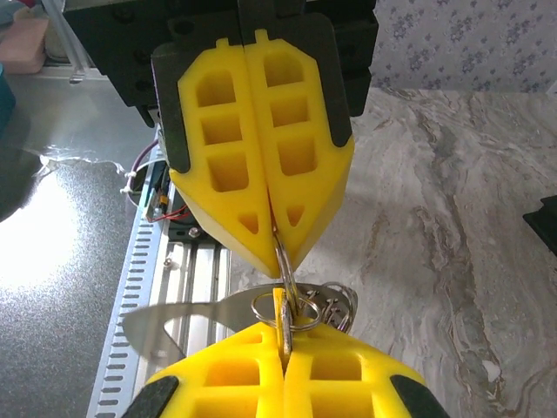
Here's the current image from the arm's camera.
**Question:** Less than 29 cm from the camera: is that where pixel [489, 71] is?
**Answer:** No.

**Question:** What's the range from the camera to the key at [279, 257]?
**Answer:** 8.8 cm.

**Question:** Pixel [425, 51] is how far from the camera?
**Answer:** 68.2 cm.

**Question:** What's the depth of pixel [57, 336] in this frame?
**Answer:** 36.3 cm.

